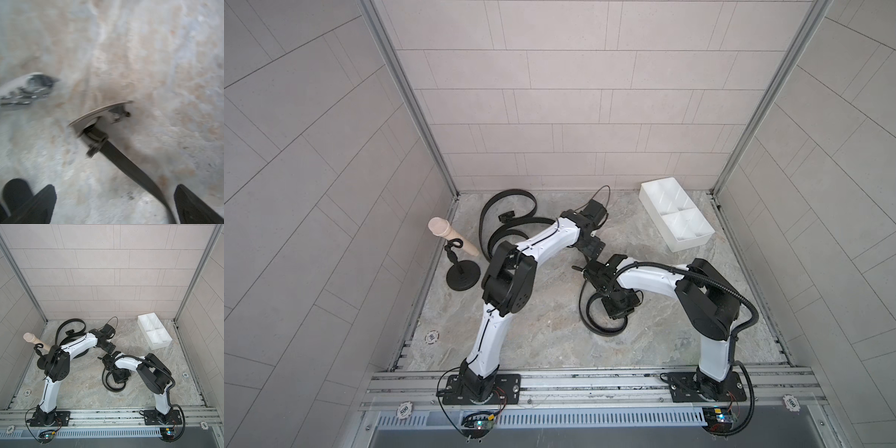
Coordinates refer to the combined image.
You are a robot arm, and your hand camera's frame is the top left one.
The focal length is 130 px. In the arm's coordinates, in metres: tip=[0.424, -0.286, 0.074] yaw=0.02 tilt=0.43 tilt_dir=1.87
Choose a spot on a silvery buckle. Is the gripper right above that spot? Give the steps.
Silvery buckle: pixel (102, 120)
Going straight down, the gripper lands at: (123, 158)
Offset right in the picture ≈ -0.024 m
Offset up in the picture ≈ 0.042 m
Picture right, in the arm's axes = (cos(yaw), sin(yaw)) = (cos(0.02), sin(0.02)) = (1.000, 0.020)
Picture up, in the arm's axes = (-sin(yaw), cos(yaw)) = (-0.020, 1.000)
Move = offset right × picture right + offset up × picture up = -0.024 × (1.000, 0.020) + 0.042 × (-0.020, 1.000) = (-0.025, 0.042) m
Target = tip + move = (0.424, -0.286) + (-0.025, 0.042) = (0.399, -0.244) m
Length of the move = √((-0.025)² + 0.042²) = 0.049 m
Lined up (within 0.02 m)? 0.049 ≥ 0.02, so no
